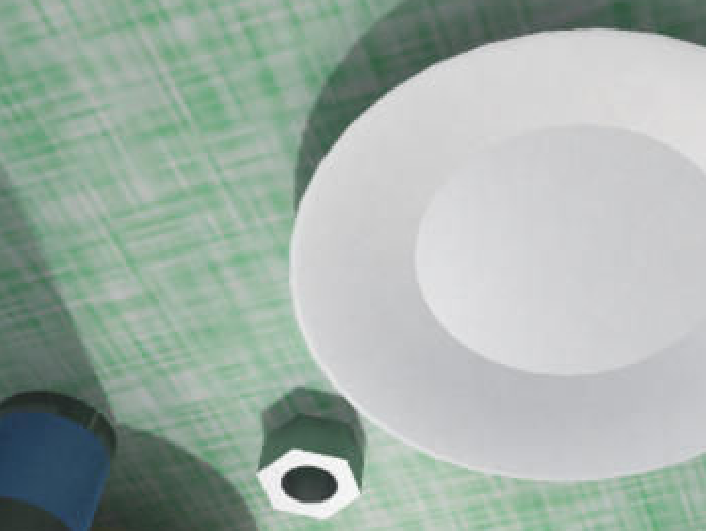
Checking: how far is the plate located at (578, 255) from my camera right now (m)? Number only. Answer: 0.415
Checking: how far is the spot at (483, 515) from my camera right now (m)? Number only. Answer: 0.517
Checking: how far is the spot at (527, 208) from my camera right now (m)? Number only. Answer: 0.404
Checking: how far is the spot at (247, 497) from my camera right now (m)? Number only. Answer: 0.521
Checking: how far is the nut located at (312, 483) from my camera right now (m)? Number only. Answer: 0.498
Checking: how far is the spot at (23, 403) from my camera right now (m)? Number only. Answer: 0.476
